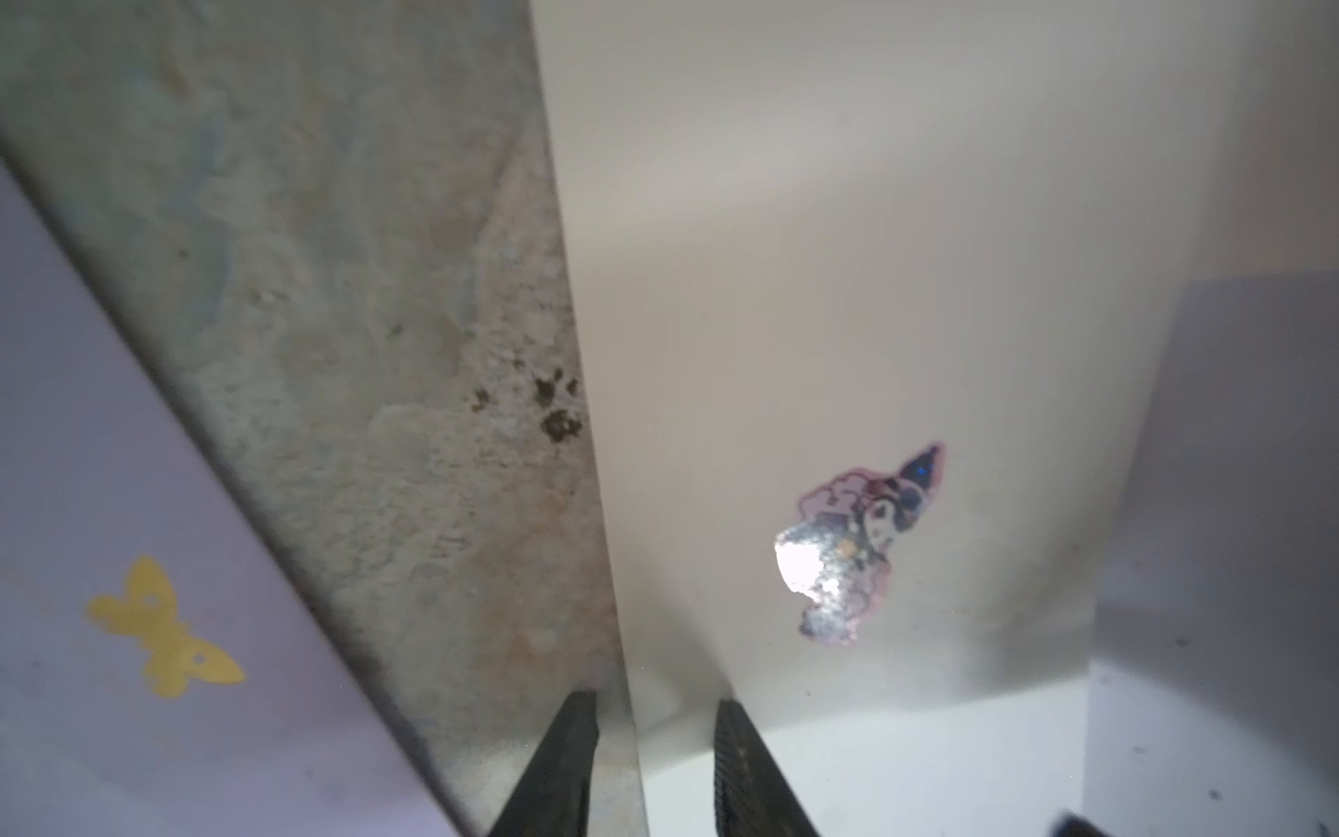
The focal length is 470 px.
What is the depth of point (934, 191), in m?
0.071
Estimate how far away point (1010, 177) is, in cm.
7.1
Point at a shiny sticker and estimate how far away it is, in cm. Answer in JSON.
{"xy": [862, 536], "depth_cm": 8.7}
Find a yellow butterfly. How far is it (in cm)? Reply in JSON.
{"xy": [162, 626], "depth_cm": 8.2}
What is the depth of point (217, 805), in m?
0.092
